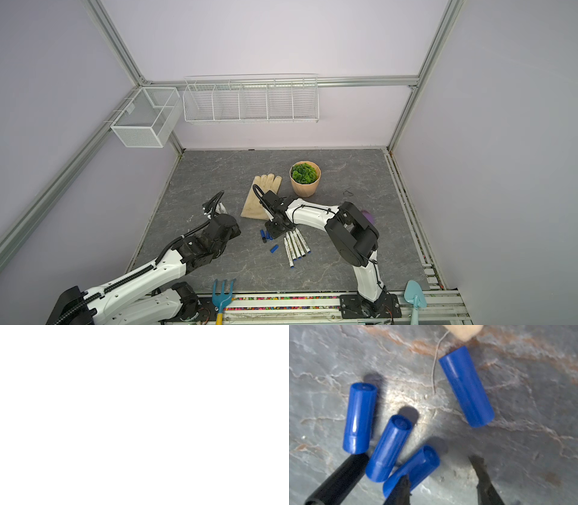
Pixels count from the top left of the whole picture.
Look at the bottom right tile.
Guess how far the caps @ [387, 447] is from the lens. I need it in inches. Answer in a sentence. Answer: The caps @ [387, 447] lies at roughly 4.0 in from the camera.
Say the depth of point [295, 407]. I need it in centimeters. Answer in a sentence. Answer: Point [295, 407] sits 12.0 cm from the camera.
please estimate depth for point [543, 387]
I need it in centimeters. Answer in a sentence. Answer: The estimated depth of point [543, 387] from the camera is 8.3 cm.
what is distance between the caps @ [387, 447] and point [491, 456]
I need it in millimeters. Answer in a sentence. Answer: From the caps @ [387, 447] to point [491, 456] it is 55 mm.
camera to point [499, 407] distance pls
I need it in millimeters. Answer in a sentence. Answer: Relative to the camera, point [499, 407] sits at a depth of 91 mm.
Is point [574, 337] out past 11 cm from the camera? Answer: nope
